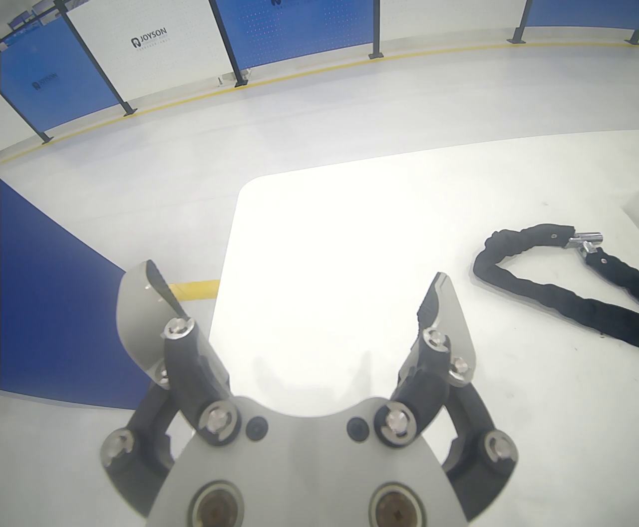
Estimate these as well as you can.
Query: Is the spot at pixel <53, 374> less than 1 meter away from where the picture was taken? Return a boolean.
Result: true
Query: Camera-to-spot at pixel <279, 35> range in m?
Result: 2.367 meters
Query: Does the camera see the spot at pixel <551, 158> from a shorter distance than the spot at pixel <220, 141>? Return a boolean.
Result: true
Query: Seen from the camera, which is farther off, the spot at pixel <416, 62> or the spot at pixel <197, 457>?
Result: the spot at pixel <416, 62>
